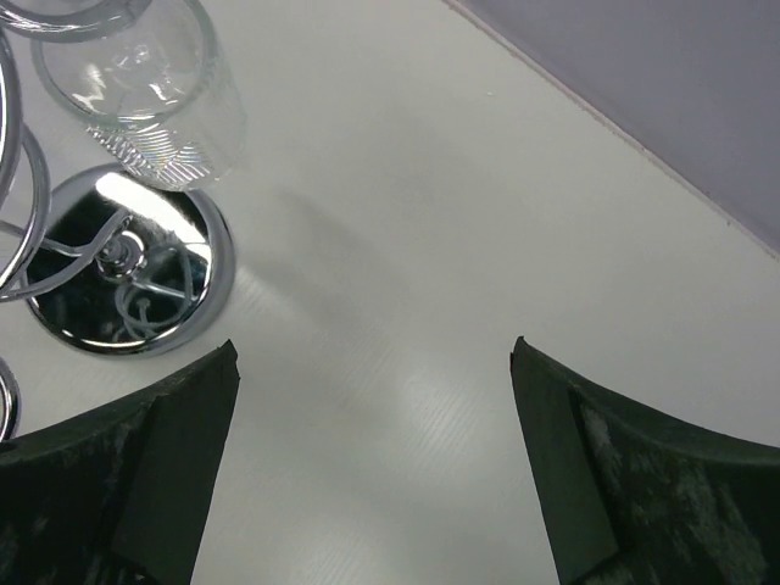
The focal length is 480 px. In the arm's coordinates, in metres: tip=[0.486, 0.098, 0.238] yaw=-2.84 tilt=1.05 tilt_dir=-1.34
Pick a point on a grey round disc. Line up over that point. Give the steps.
Grey round disc: pixel (126, 305)
Spot straight below the gripper: (353, 371)
Offset right in the image ~ -0.160 m
Offset up in the image ~ 0.048 m
Image right, in the arm's axes = (cos(yaw), sin(yaw)) = (cos(-2.84), sin(-2.84)) = (-0.955, -0.297)
Image up, in the arm's axes = (-sin(yaw), cos(yaw)) = (0.297, -0.955)
Move = offset right * image right + offset up * image up = -0.160 * (-0.955, -0.297) + 0.048 * (0.297, -0.955) = (0.167, 0.002) m
Target = tip + move = (0.486, 0.098) + (0.167, 0.002) = (0.653, 0.100) m
Distance to move = sqrt(0.167**2 + 0.002**2) = 0.167 m
Lined up before the move (within 0.02 m)? 0.167 >= 0.02, so no
